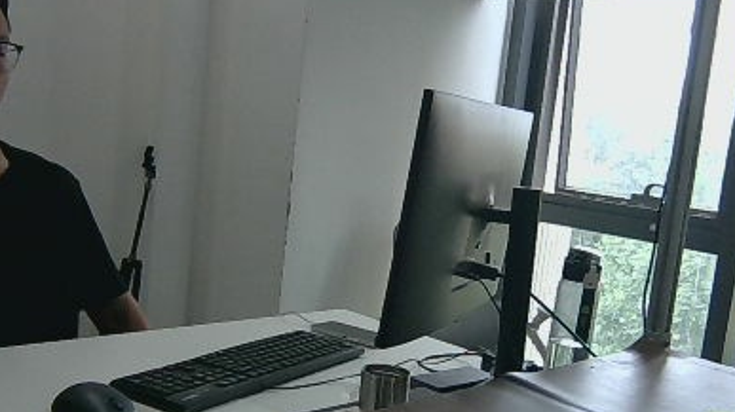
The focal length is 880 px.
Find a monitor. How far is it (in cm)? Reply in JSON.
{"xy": [470, 147], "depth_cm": 117.1}
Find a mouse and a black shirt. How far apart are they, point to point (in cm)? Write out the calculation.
Mouse: at (90, 403), depth ≈ 109.0 cm
Black shirt: at (4, 259), depth ≈ 146.5 cm
Offset across the image ≈ 32.3 cm
Depth offset = 146.5 - 109.0 = 37.5 cm
Straight-line distance = √(offset across the image² + depth offset²) = √(32.3² + 37.5²) = 49.5 cm
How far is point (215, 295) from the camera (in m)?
2.674
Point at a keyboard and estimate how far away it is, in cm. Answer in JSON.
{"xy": [204, 382], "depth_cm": 123.3}
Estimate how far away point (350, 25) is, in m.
2.505
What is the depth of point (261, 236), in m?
2.540
